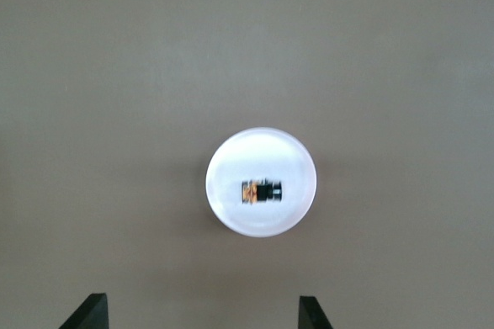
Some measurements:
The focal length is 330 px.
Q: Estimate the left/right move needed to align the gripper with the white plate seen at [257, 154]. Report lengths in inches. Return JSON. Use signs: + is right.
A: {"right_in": 2.6}
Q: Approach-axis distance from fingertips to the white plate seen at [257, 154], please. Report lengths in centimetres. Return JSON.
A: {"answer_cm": 39.7}
